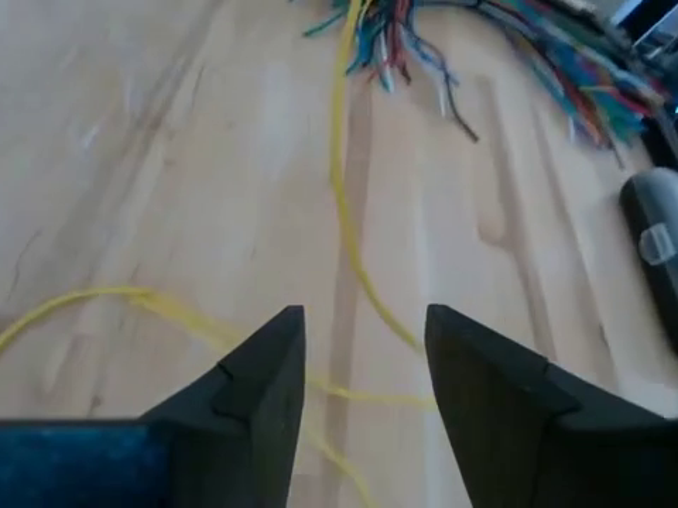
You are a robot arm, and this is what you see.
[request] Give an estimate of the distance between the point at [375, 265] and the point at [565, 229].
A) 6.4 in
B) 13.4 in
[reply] A) 6.4 in
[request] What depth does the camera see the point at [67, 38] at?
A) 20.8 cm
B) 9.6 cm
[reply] A) 20.8 cm
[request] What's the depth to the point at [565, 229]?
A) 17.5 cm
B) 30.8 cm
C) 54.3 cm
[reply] B) 30.8 cm
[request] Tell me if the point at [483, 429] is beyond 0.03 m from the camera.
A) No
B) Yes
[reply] B) Yes
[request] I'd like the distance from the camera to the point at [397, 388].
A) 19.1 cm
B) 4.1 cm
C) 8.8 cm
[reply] A) 19.1 cm
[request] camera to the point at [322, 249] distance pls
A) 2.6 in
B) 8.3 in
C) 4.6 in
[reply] B) 8.3 in
